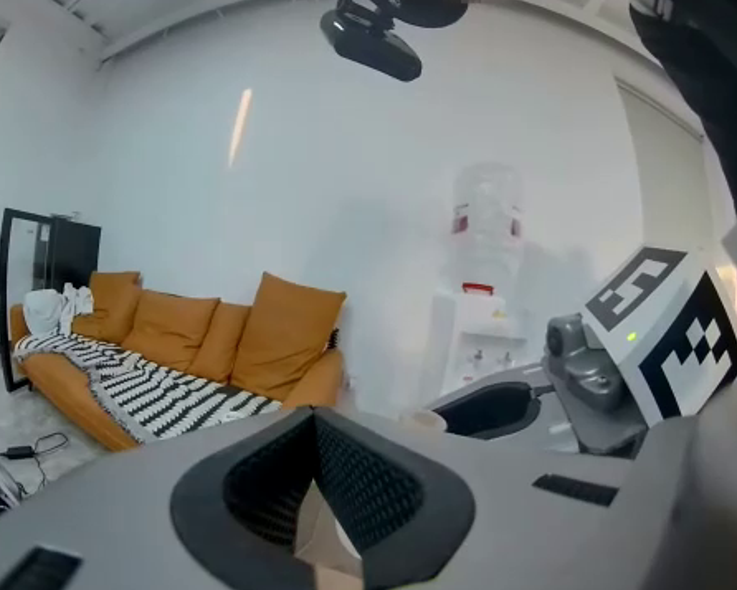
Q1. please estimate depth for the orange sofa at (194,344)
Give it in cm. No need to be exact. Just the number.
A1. 91

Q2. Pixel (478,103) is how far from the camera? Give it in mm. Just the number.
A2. 1090

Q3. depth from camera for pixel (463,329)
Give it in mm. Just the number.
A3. 847

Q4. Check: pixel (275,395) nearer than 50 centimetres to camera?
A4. No

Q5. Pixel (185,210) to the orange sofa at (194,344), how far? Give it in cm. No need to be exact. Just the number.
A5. 80

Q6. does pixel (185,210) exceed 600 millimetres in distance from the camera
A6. Yes

